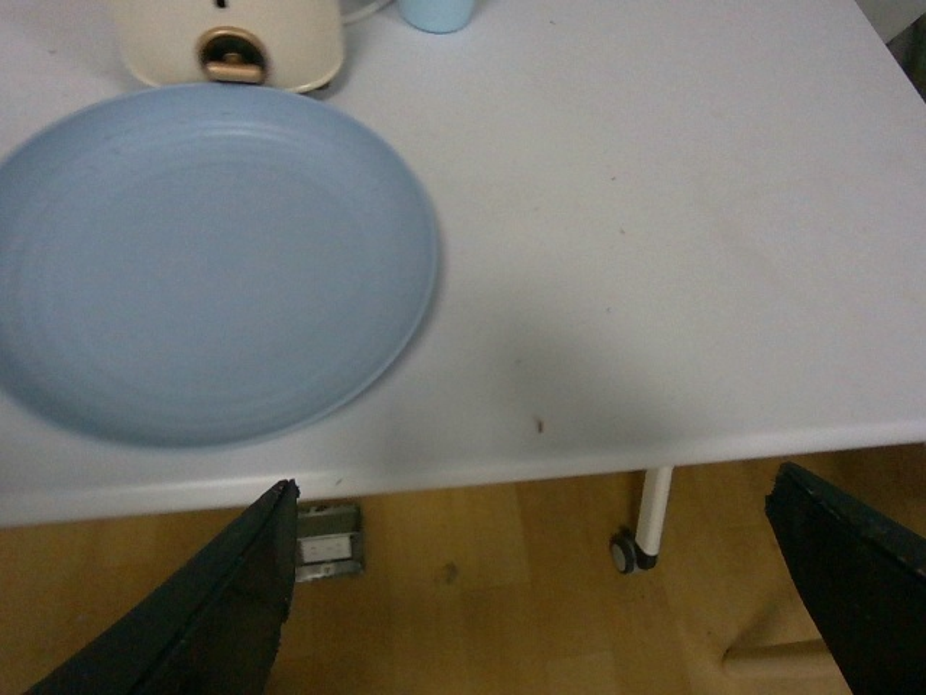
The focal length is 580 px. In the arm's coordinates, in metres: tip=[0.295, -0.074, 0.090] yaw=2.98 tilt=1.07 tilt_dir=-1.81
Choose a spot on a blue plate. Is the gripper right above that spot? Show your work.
Blue plate: pixel (204, 261)
Going straight down, the gripper lands at: (372, 671)
Offset right in the picture ≈ -0.123 m
Offset up in the picture ≈ 0.164 m
Picture right, in the arm's axes = (cos(yaw), sin(yaw)) = (cos(2.98), sin(2.98)) = (-0.987, 0.161)
Picture up, in the arm's axes = (-sin(yaw), cos(yaw)) = (-0.161, -0.987)
Move = offset right * picture right + offset up * picture up = -0.123 * (-0.987, 0.161) + 0.164 * (-0.161, -0.987) = (0.095, -0.182) m
Goal = tip + move = (0.295, -0.074) + (0.095, -0.182) = (0.390, -0.256) m
Length of the move = sqrt(0.095^2 + (-0.182)^2) = 0.205 m
Lined up (within 0.02 m)? 0.205 >= 0.02, so no
